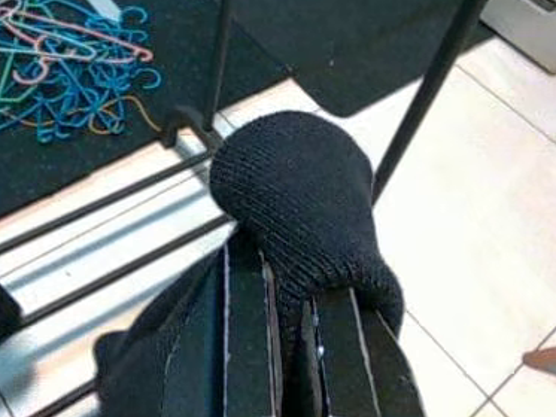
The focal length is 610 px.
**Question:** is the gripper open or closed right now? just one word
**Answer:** closed

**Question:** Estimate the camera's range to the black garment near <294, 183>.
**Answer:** 3.8 inches

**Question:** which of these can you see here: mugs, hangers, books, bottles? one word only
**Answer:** hangers

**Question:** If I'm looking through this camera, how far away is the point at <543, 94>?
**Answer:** 57.4 inches

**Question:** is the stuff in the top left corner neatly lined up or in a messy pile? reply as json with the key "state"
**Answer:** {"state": "messy pile"}

